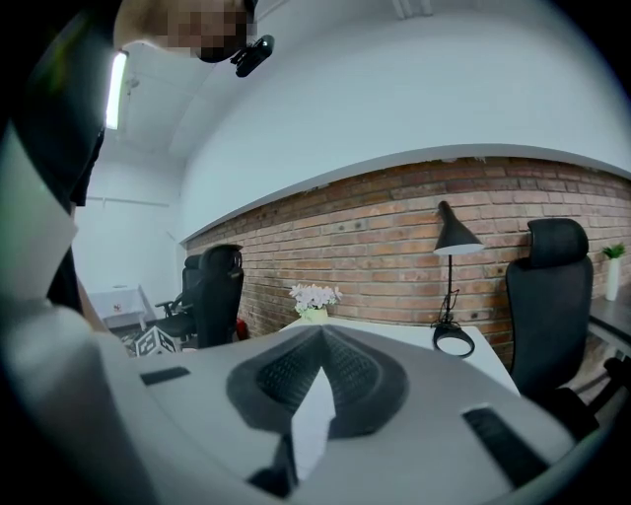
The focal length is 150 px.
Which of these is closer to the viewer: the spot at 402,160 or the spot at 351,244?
The spot at 402,160 is the nearer one.
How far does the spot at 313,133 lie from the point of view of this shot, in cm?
Approximately 63.1 centimetres.
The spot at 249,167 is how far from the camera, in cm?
88.0 centimetres, roughly.
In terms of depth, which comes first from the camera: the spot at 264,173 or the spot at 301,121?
The spot at 301,121, it seems.
